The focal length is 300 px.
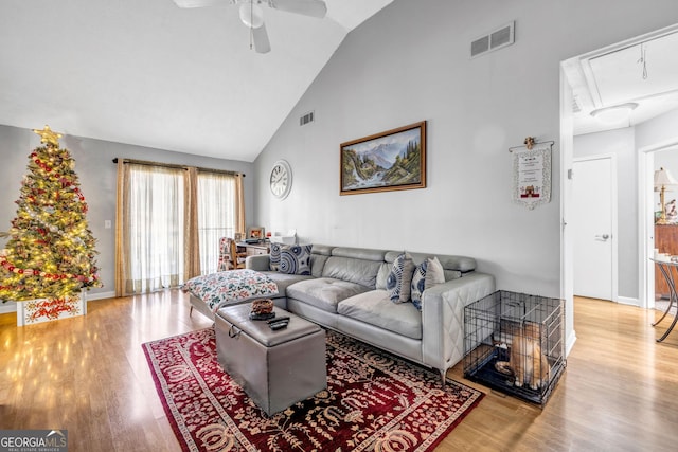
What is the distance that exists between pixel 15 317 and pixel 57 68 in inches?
126

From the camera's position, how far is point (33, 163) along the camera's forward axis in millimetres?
3768

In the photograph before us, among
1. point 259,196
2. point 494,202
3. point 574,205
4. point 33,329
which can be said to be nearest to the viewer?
point 494,202

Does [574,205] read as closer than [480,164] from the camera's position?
No

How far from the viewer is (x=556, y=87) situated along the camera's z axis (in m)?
2.48

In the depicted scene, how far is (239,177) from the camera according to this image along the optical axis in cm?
617

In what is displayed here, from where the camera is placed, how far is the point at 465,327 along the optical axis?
2.41 meters

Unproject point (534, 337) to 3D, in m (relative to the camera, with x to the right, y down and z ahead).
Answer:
(1.41, 0.81, 2.16)

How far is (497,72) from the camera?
281 cm

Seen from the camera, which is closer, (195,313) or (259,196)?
(195,313)

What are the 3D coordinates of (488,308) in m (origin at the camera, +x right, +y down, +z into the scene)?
(1.36, 0.75, 2.71)

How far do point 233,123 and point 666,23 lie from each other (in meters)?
5.10

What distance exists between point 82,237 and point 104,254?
799 mm

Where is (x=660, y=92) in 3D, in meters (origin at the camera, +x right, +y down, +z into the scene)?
(3.22, -1.34, 2.99)

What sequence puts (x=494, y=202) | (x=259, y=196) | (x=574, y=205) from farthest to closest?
(x=259, y=196) → (x=574, y=205) → (x=494, y=202)

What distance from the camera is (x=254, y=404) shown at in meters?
1.98

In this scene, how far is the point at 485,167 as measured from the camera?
289cm

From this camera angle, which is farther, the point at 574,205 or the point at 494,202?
the point at 574,205

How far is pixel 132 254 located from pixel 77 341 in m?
2.14

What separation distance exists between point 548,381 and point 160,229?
566 cm

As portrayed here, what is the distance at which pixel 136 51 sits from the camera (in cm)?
353

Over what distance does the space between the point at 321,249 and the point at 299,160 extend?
171 cm

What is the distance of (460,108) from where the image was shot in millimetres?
3062
